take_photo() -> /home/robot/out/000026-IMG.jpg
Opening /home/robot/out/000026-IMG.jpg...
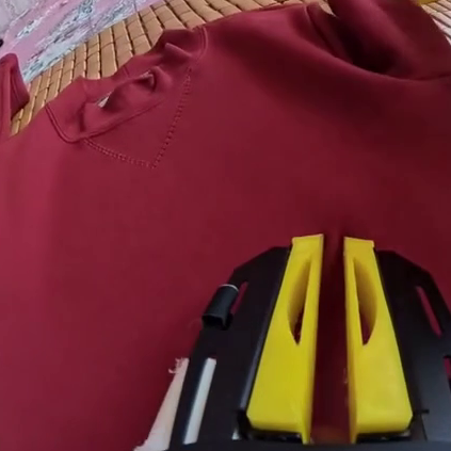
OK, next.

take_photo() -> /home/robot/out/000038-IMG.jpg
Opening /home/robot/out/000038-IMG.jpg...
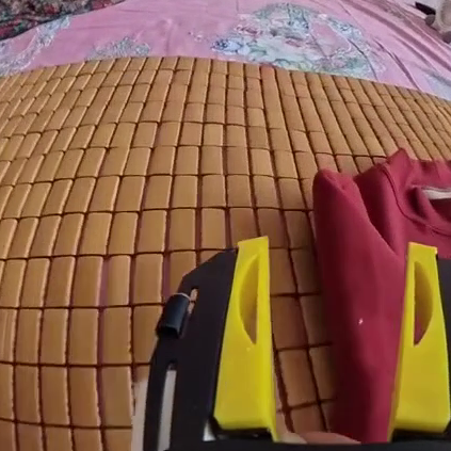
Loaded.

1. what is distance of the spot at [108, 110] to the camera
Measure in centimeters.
36.9 cm.
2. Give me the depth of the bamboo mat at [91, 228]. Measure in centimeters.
26.8 cm.
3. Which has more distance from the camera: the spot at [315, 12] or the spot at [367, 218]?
The spot at [315, 12].
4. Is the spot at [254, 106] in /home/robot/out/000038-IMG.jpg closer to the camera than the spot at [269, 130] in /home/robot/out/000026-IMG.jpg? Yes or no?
No.
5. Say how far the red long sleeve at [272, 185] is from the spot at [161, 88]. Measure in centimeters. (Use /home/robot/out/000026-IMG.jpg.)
15.8 cm.
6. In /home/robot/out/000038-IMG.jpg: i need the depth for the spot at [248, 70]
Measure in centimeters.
44.8 cm.
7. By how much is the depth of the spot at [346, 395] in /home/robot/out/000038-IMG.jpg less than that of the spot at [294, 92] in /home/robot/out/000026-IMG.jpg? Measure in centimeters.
6.1 cm.
